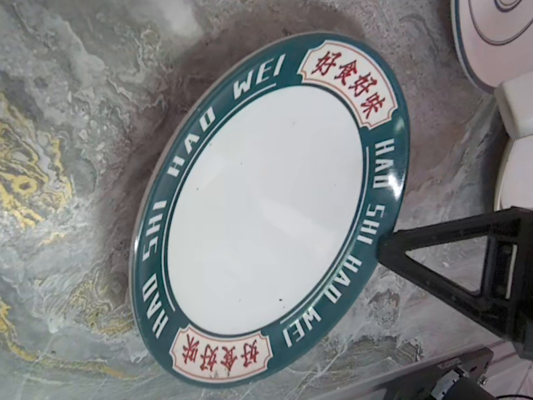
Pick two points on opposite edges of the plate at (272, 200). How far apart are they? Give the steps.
Physical span: about 17.5 cm
Edge pixels: (190, 382), (347, 38)
Span in pixels = sqrt((347 - 190)^2 + (382 - 38)^2) = 378 px
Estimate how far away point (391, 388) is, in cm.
42.2
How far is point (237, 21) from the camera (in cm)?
19.3
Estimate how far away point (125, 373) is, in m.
0.232
